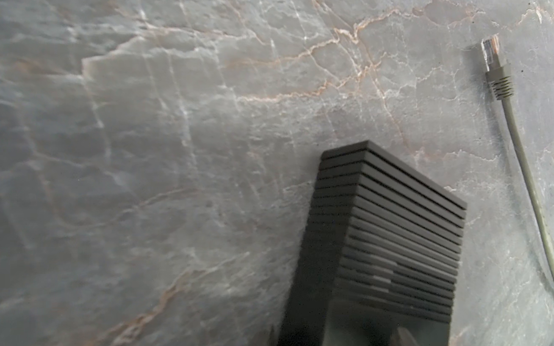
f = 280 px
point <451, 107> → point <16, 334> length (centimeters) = 20.5
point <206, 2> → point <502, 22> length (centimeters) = 24.6
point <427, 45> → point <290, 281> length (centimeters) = 14.9
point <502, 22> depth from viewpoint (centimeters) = 21.4
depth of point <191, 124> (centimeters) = 9.8
